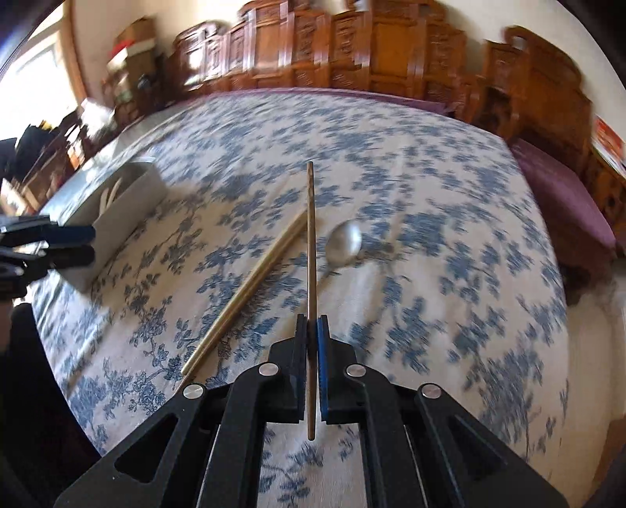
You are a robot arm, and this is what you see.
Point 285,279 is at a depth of 20.1 centimetres.
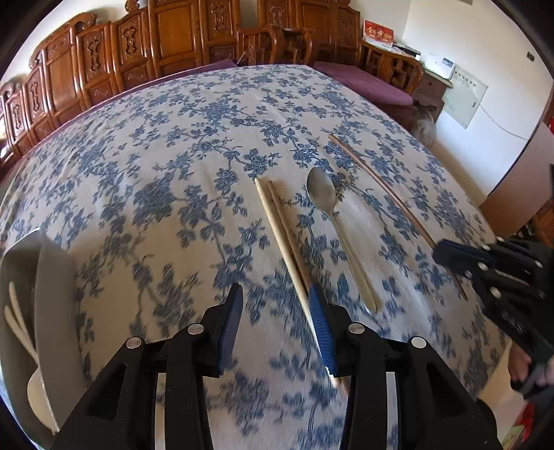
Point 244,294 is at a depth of 15.2 centimetres.
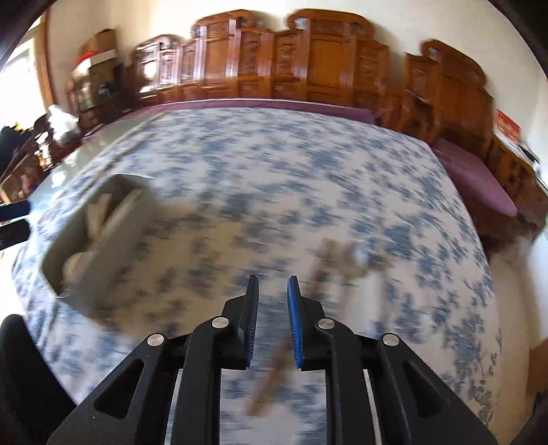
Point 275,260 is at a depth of 23.5 centimetres.
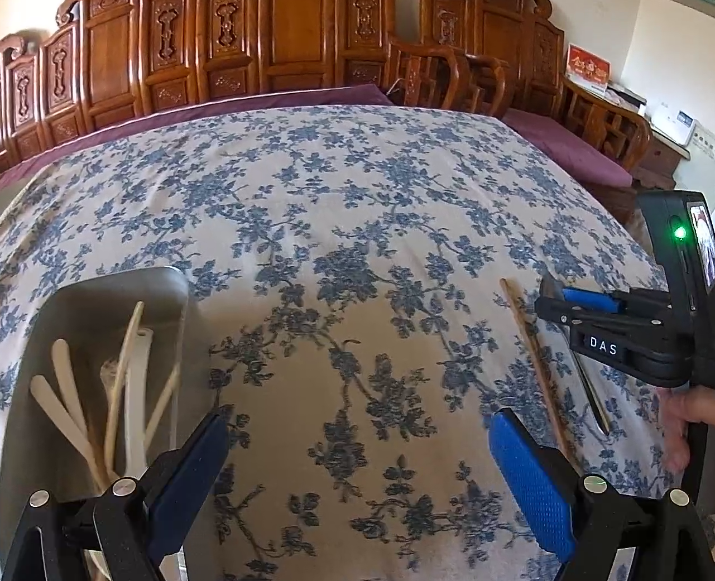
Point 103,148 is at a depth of 47.9 centimetres.
